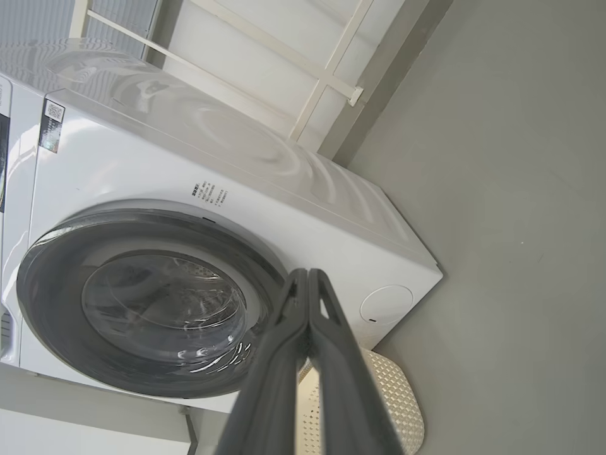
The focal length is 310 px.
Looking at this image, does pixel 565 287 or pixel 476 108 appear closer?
pixel 565 287

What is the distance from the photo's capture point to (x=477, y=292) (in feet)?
1.672

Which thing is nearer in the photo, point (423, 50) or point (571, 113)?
point (571, 113)

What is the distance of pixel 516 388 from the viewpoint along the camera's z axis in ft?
1.323

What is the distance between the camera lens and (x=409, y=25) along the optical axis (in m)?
0.992

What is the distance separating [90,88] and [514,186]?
2.193ft

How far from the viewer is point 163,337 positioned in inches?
24.36

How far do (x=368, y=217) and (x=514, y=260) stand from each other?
0.238 metres

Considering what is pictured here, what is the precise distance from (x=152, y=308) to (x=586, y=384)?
654 mm

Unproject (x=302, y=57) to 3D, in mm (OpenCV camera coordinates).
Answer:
(-3, -556, 1003)

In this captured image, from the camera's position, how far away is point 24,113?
1.140 feet

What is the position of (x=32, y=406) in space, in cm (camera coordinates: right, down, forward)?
(-124.6, 82.6, 134.3)

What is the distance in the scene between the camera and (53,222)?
1.387ft

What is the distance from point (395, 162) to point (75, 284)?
80.7 cm

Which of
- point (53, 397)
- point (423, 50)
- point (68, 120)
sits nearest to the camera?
point (68, 120)

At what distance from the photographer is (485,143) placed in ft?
2.012

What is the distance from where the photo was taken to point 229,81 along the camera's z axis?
1048mm
